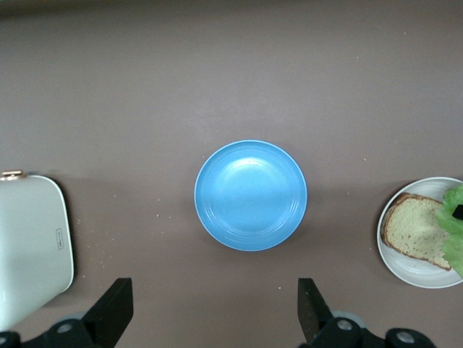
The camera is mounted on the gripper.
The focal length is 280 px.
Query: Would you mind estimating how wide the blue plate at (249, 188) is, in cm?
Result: 20.0 centimeters
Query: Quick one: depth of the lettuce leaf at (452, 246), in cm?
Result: 43.9 centimeters
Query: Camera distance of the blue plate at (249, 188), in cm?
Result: 51.1 centimeters
